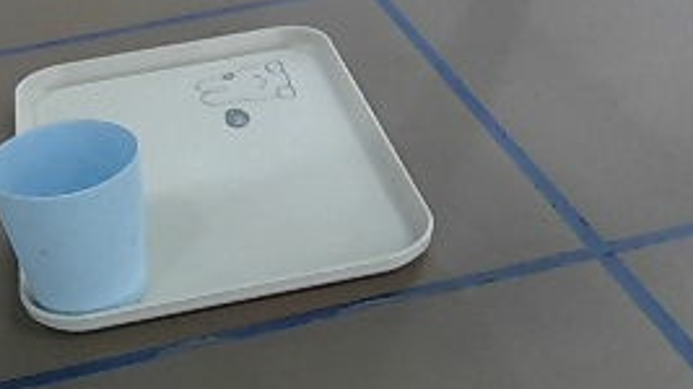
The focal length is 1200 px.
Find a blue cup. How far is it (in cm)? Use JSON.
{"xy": [97, 260], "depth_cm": 59.1}
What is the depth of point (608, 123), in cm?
73.4
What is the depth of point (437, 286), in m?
0.612
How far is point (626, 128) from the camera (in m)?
0.726
